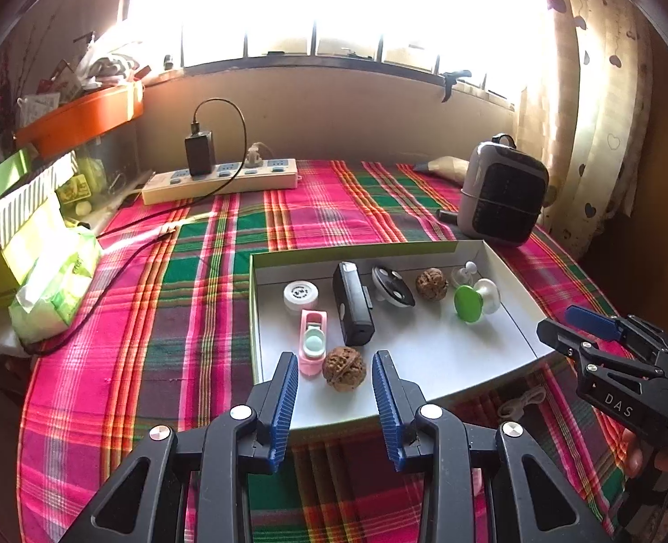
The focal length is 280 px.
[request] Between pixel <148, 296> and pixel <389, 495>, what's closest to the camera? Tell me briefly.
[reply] Between pixel <148, 296> and pixel <389, 495>, the lens is nearest to pixel <389, 495>.
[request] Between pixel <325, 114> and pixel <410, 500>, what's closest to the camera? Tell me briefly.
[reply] Between pixel <325, 114> and pixel <410, 500>, the lens is nearest to pixel <410, 500>.
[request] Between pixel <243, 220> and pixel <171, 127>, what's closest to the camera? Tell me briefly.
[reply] Between pixel <243, 220> and pixel <171, 127>, the lens is nearest to pixel <243, 220>.
